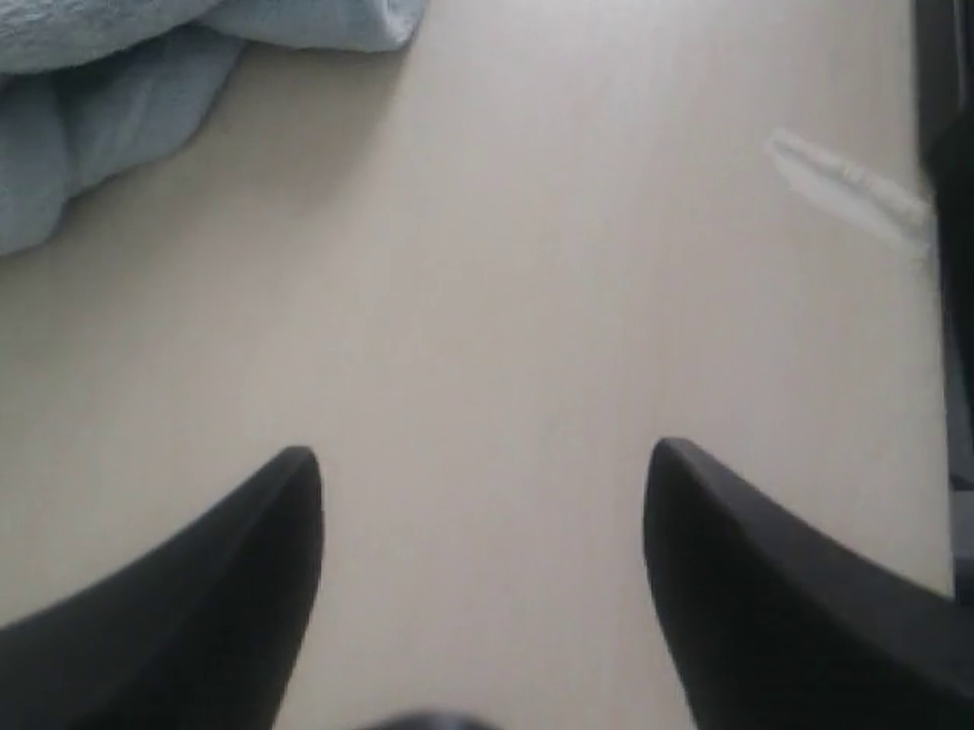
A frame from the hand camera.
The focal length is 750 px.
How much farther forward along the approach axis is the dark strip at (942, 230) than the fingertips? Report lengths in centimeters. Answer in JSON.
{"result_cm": 14.1}
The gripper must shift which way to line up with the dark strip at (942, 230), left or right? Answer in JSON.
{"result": "right"}
